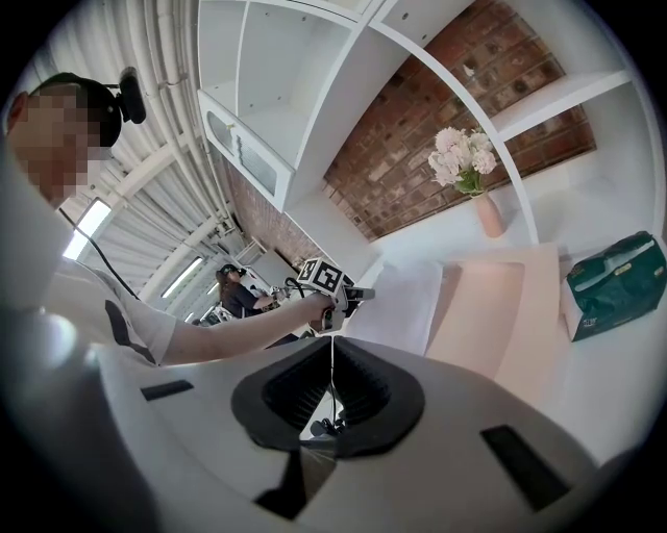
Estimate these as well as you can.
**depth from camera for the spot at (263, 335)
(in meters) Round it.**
0.29

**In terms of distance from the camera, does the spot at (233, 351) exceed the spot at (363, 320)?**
no

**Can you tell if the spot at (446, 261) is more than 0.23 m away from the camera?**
yes

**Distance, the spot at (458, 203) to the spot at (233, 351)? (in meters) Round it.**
0.79

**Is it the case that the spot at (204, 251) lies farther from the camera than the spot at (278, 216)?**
yes

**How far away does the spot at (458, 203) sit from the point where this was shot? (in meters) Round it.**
0.48

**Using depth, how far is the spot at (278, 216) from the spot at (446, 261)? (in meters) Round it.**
1.57

